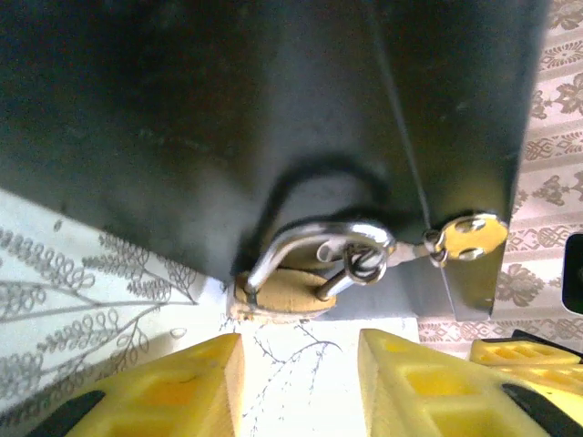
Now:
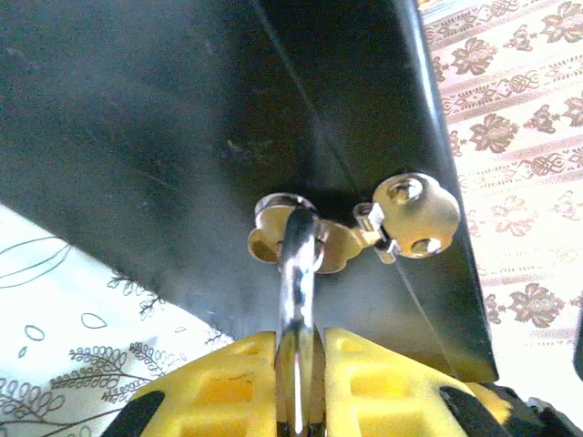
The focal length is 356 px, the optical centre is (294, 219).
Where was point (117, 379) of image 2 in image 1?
[140, 274]
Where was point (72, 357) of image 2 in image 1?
[101, 243]
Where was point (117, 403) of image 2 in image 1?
[140, 297]
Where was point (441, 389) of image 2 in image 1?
on the gripper
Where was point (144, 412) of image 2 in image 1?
on the gripper
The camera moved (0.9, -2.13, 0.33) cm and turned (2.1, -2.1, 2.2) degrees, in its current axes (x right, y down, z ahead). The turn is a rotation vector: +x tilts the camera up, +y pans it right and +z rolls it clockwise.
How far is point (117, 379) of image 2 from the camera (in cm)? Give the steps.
Same point in image 1: (140, 274)
Lens distortion: small
Without the rotation = (140, 274) rotated by (-2.1, 2.1, -2.2) degrees = (157, 292)
Shift in y = 292 − 379 = -87 px
Pixels from centre = 292 − 219 = 73 px
Depth = (focal length × move down − pixels from centre × move ahead) ÷ shift = (356 × (-2.13) − 73 × 0.33) ÷ (-87) = (-758.28 − 24.09) ÷ (-87) = -782.37 ÷ (-87) = 9.0 cm
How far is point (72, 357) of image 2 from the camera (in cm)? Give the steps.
Same point in image 1: (101, 243)
Lens distortion: small
Without the rotation = (101, 243) rotated by (-2.1, 2.1, -2.2) degrees = (118, 263)
Shift in y = 263 − 357 = -94 px
Pixels from centre = 263 − 219 = 44 px
Depth = (focal length × move down − pixels from centre × move ahead) ÷ shift = (356 × (-2.13) − 44 × 0.33) ÷ (-94) = (-758.28 − 14.52) ÷ (-94) = -772.8 ÷ (-94) = 8.2 cm
